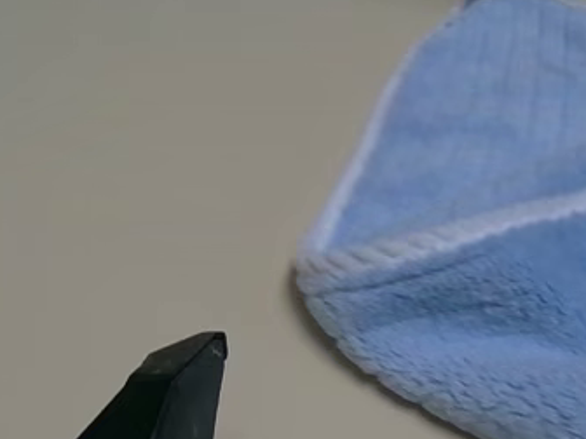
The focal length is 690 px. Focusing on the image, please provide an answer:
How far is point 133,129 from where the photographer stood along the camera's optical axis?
0.316m

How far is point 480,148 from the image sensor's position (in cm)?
26.9

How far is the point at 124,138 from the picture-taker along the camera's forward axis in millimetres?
312

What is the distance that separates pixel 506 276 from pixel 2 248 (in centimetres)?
18.6

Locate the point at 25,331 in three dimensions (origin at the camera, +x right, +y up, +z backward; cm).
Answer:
(-9.1, -3.9, -23.5)

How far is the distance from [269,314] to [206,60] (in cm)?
17.0

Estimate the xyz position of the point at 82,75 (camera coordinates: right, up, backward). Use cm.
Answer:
(-10.4, 7.0, -35.4)

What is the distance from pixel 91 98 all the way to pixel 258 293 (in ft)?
0.504

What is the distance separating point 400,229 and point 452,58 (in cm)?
12.3

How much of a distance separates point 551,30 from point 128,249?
0.227 m

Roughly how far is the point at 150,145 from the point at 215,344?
0.199 meters

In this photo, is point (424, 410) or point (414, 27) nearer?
point (424, 410)

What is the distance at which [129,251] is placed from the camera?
25.9 cm

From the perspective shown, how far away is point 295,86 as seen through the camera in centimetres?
33.1

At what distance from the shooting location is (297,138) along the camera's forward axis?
0.301 m

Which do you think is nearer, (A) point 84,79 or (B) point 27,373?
(B) point 27,373

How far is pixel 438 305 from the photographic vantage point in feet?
0.677

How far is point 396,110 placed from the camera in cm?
28.9

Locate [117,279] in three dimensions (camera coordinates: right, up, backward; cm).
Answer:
(-6.3, -2.2, -24.9)

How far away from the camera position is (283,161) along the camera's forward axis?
291 millimetres

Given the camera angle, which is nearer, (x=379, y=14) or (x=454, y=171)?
(x=454, y=171)
